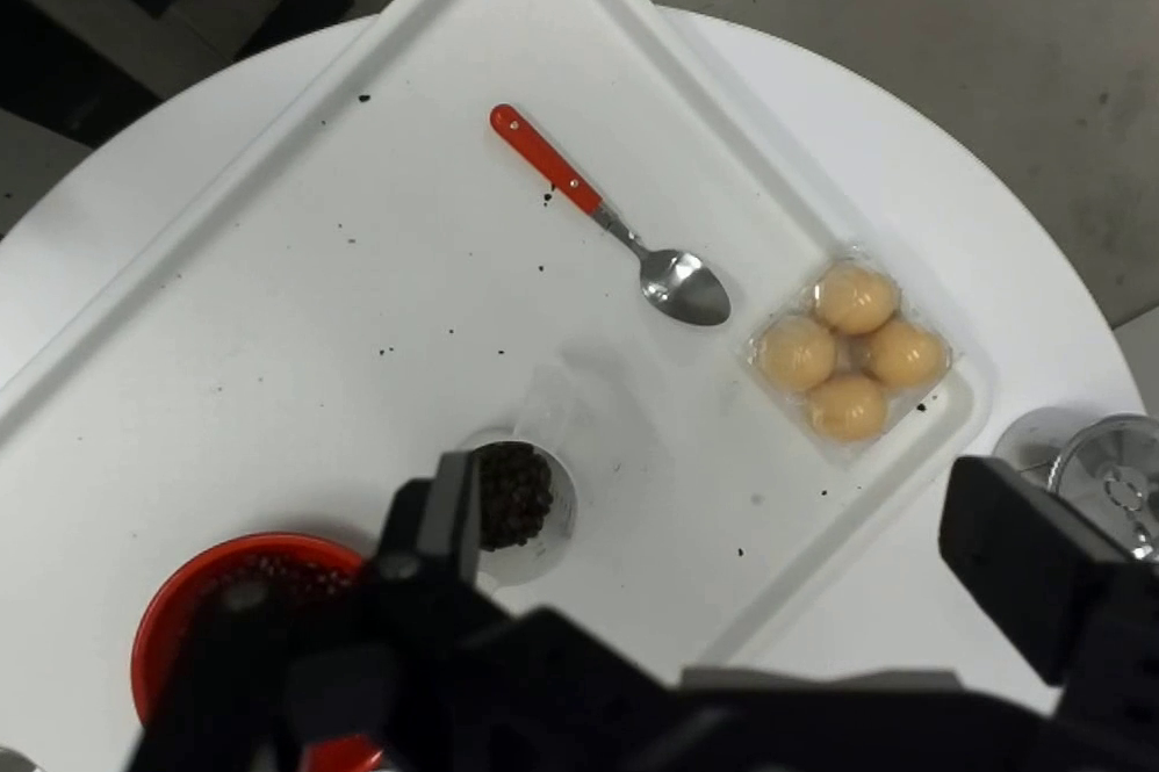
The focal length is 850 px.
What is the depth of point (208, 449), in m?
0.53
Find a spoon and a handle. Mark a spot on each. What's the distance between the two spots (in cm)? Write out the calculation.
Spoon: pixel (683, 289), depth ≈ 53.9 cm
Handle: pixel (508, 124), depth ≈ 52.1 cm
Gap across the image ≈ 14.8 cm
Depth gap = 53.9 − 52.1 = 1.8 cm
Total distance = √(gap across the image² + depth gap²) = √(14.8² + 1.8²) = 14.9 cm
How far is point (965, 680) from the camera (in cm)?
61.7
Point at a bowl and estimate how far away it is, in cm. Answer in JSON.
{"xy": [162, 626], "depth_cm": 50.3}
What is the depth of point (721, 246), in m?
0.56
